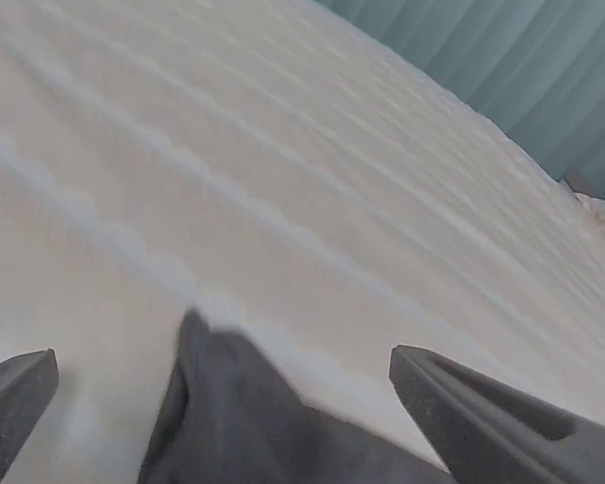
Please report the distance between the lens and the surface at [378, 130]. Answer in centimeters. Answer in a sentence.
The surface at [378, 130] sits 43.9 cm from the camera.
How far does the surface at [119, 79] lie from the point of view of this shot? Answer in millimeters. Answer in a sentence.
The camera is separated from the surface at [119, 79] by 227 mm.
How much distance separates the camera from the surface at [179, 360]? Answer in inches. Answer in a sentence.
The camera sees the surface at [179, 360] at a depth of 5.6 in.
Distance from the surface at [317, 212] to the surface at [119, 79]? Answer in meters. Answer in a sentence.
From the surface at [119, 79] to the surface at [317, 212] it is 0.176 m.
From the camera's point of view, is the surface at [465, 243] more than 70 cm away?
no
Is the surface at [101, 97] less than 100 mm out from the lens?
no
